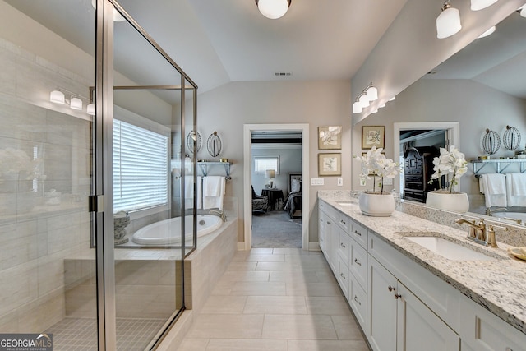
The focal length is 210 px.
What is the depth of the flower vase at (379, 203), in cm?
177.6
